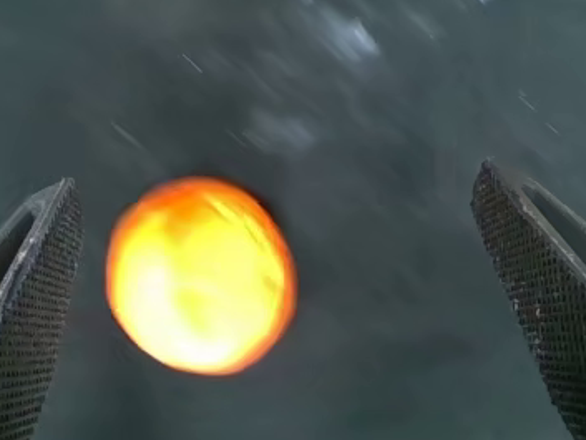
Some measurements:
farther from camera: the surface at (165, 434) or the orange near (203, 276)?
the surface at (165, 434)
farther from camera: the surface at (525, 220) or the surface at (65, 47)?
the surface at (65, 47)
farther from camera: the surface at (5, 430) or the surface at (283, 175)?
the surface at (283, 175)
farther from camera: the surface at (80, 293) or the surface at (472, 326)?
the surface at (472, 326)
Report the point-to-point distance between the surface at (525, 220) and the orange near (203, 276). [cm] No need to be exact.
11cm
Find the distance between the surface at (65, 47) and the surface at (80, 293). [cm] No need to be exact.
11cm
